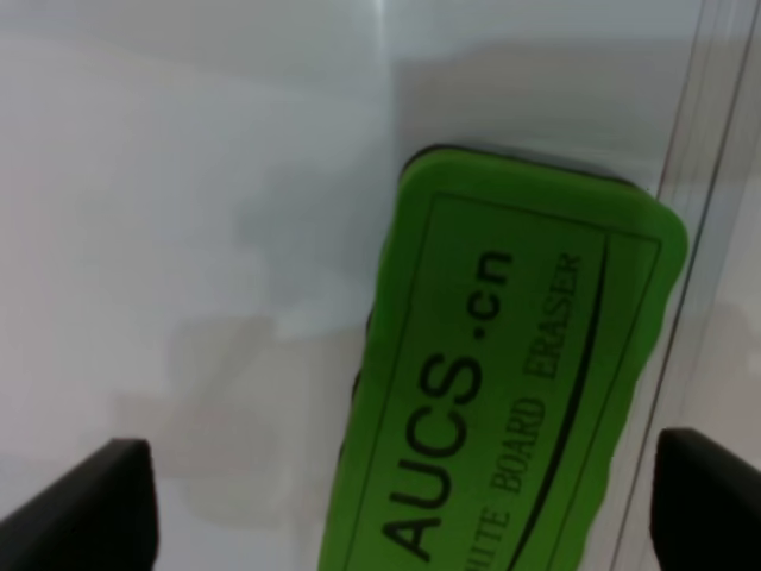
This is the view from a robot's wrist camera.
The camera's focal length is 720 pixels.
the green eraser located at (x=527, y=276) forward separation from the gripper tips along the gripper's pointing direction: 1.4in
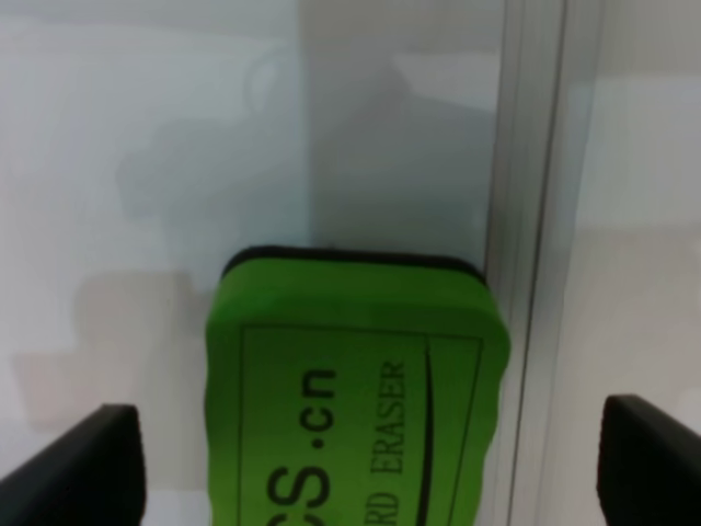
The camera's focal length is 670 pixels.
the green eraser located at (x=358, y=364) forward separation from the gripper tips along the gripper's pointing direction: 0.5in
